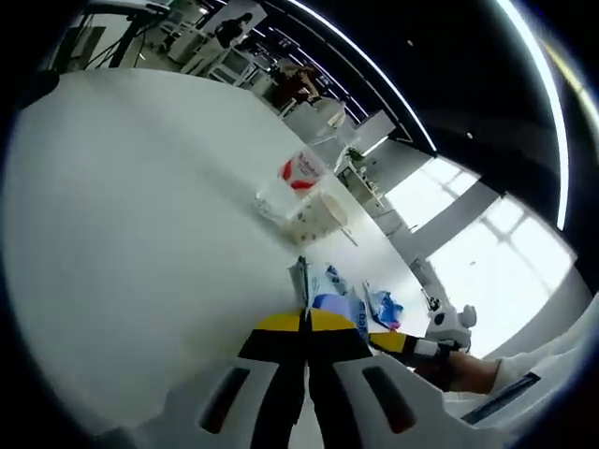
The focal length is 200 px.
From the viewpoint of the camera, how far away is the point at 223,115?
407mm

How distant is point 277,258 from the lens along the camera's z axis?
0.842 feet

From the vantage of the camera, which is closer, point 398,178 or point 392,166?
point 398,178

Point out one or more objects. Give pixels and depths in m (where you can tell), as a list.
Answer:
- paper cup (316,215): 0.281 m
- clear container (277,198)
- red label (301,170): 0.250 m
- blue packets (342,297)

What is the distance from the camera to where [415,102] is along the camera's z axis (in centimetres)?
310.3

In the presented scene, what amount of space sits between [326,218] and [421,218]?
141.58 inches

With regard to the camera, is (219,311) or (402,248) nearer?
(219,311)

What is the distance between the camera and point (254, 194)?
0.309m

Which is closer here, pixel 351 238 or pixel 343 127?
pixel 343 127

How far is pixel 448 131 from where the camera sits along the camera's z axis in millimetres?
2817

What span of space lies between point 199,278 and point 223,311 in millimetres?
35

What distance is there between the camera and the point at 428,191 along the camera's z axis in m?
3.480

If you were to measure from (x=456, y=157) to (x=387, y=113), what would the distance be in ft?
9.005

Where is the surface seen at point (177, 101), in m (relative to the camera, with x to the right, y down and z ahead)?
(-0.258, -0.243, 0.278)

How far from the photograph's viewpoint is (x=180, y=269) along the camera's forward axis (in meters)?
0.139

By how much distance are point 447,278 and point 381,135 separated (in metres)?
4.793

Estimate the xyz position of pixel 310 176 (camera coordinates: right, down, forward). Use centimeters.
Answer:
(0.6, -6.0, 25.3)

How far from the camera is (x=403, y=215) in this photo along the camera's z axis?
3.593 m
